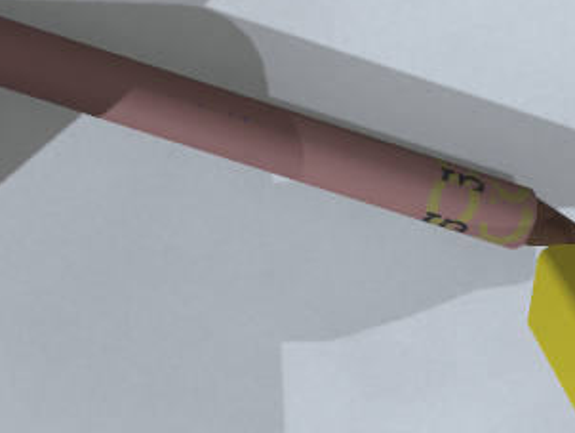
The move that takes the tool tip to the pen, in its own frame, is 0.004 meters left, 0.021 meters up and 0.006 meters forward.
